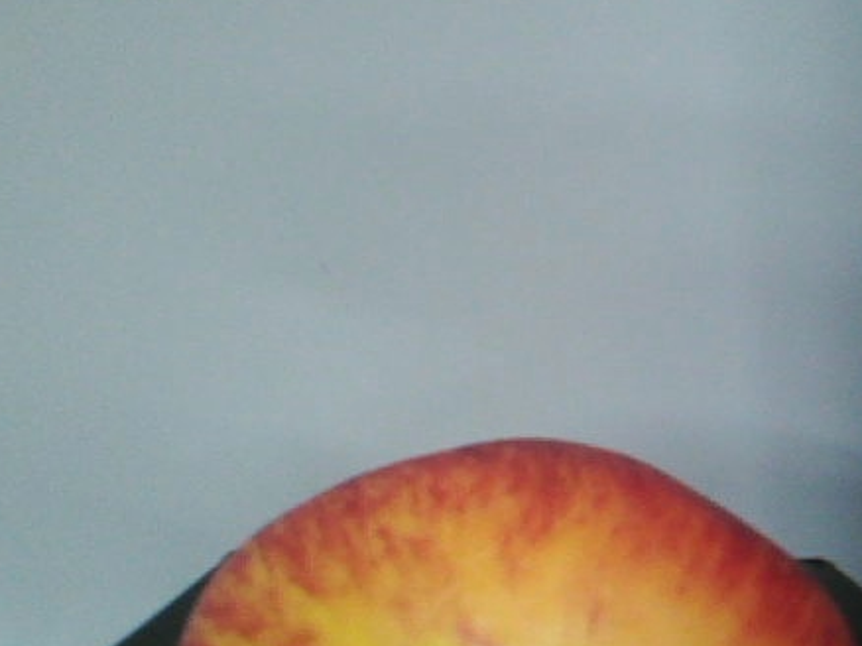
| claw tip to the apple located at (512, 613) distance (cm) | 4.3 |
